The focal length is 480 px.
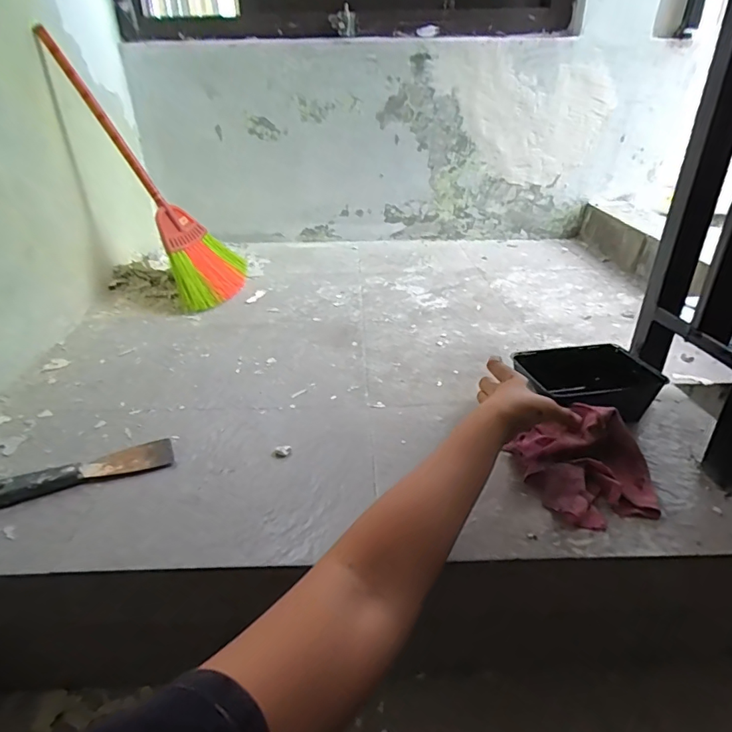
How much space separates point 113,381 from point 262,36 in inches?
40.42

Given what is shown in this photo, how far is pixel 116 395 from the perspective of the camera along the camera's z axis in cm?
69.8

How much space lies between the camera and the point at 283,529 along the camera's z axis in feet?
1.567

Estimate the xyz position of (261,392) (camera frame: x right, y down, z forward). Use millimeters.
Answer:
(-155, 39, 710)

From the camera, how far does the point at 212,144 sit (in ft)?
4.221

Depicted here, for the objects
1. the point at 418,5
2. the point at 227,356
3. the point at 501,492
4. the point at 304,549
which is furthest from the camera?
the point at 418,5

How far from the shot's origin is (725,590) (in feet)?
1.549

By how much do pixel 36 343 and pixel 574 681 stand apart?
0.947 meters

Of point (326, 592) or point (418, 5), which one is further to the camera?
point (418, 5)

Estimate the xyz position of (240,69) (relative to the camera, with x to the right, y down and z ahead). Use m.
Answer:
(-0.320, -0.759, 1.224)

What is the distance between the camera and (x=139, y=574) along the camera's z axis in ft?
1.436

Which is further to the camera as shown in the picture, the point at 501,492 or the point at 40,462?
the point at 40,462

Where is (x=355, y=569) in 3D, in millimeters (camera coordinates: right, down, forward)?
(-7, 142, 334)

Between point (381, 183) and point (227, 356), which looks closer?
point (227, 356)

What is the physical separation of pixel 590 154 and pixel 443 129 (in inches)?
16.55

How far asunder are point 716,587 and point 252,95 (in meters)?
1.367

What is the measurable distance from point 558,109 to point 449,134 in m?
0.298

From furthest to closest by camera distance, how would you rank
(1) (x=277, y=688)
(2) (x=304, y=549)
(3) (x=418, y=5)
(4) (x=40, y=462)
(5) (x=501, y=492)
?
(3) (x=418, y=5) → (4) (x=40, y=462) → (5) (x=501, y=492) → (2) (x=304, y=549) → (1) (x=277, y=688)

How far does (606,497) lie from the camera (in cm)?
50.3

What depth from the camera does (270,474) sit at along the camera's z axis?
1.822ft

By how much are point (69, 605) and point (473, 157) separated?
4.423 feet

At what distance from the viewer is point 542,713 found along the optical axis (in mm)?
507

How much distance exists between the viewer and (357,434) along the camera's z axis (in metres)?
0.612
